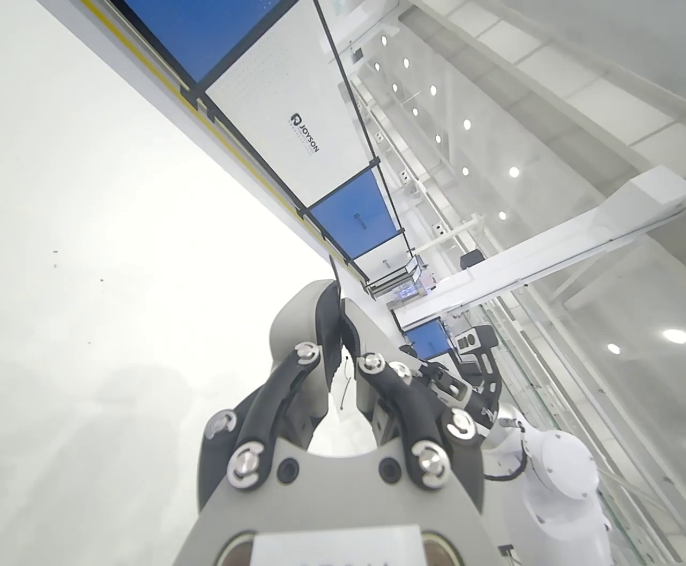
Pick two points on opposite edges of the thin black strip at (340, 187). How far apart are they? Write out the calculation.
Actual span ~ 88.0 cm
Edges: (308, 211), (379, 159)
Apparent span = sqrt((379 - 308)**2 + (211 - 159)**2) = 88 px
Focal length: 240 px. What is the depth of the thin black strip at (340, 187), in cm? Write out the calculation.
Depth = focal length * actual span / apparent span = 240 * 88.0 / 88 = 240.0 cm
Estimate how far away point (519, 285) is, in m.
3.17
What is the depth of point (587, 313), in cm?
362.9
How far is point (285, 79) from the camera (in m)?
1.69
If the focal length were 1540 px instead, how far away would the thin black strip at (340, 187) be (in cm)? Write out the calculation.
Depth = focal length * actual span / apparent span = 1540 * 88.0 / 88 = 1540.0 cm
